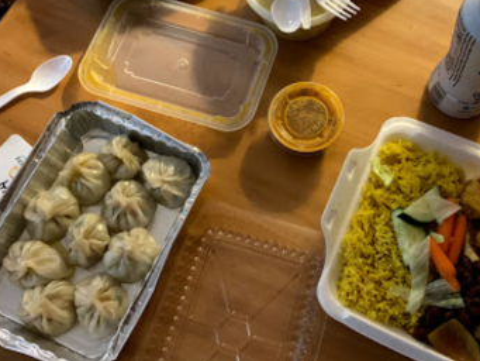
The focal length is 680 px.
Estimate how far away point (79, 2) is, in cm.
78.6
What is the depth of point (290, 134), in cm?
70.3
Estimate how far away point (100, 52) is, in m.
0.764
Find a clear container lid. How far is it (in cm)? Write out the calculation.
Position in the image: (179, 61)
Edge pixels: (90, 44), (268, 76)
Size in pixels = √((268 − 90)² + (76 − 44)²) = 181 px
Actual size ≈ 20.2 cm
Depth = focal length × actual size ÷ size in pixels = 680 × 20.2 ÷ 181 = 75.9 cm
